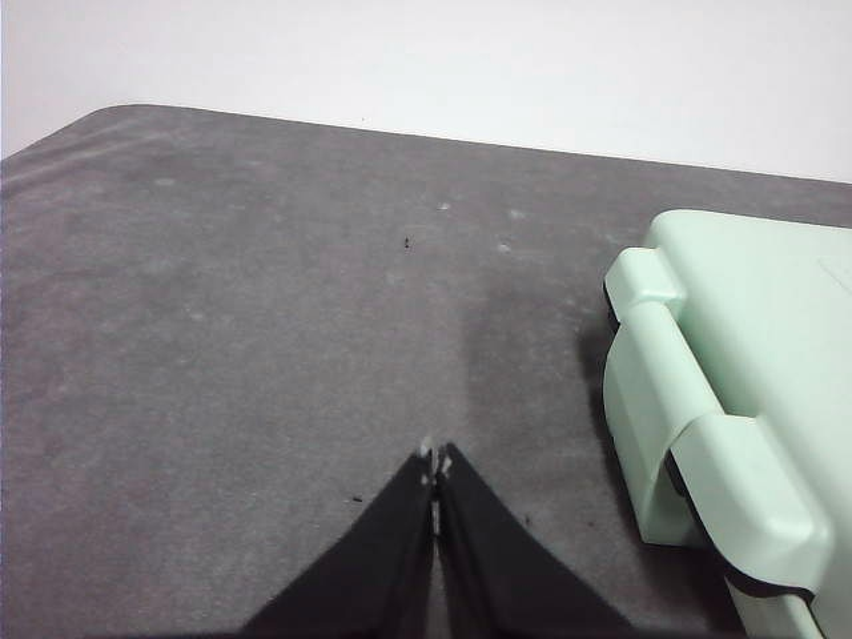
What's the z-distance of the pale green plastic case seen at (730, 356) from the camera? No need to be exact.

Maybe 0.23 m.

